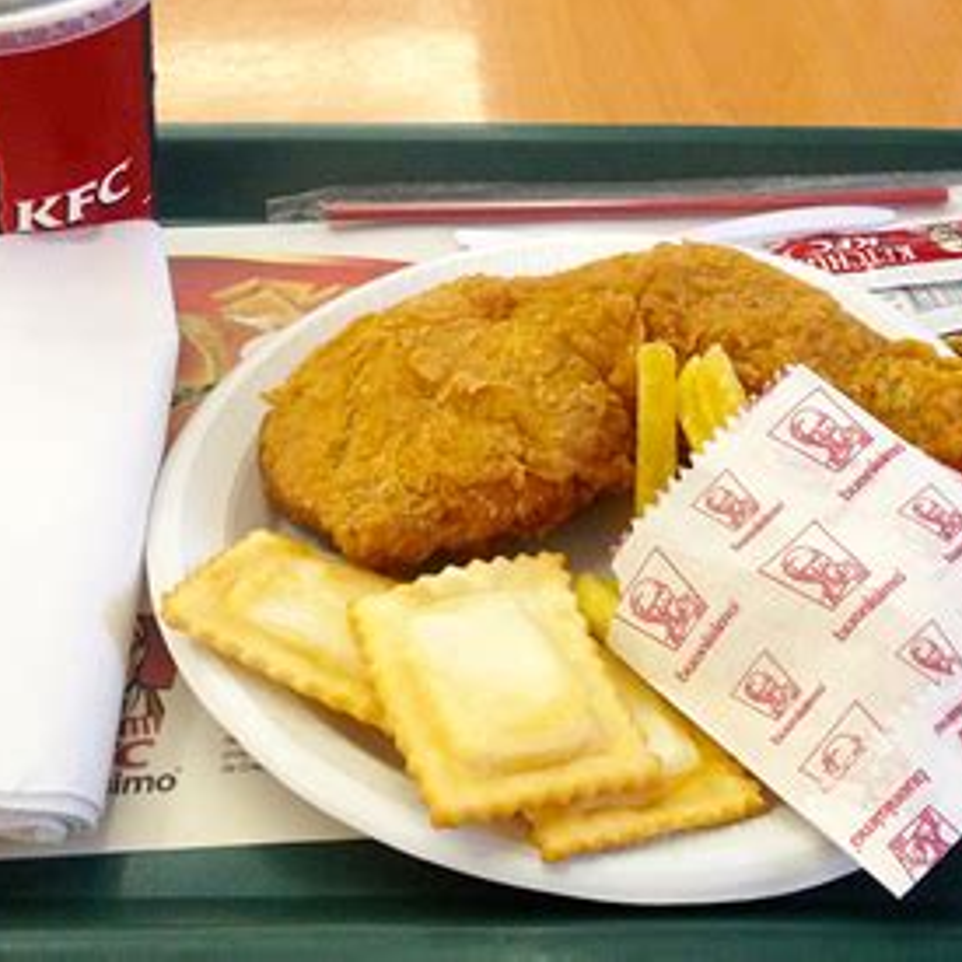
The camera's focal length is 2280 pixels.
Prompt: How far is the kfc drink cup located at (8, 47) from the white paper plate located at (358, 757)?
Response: ~7.6 inches.

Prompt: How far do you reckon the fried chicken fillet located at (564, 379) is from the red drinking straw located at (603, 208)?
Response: ~5.6 inches.

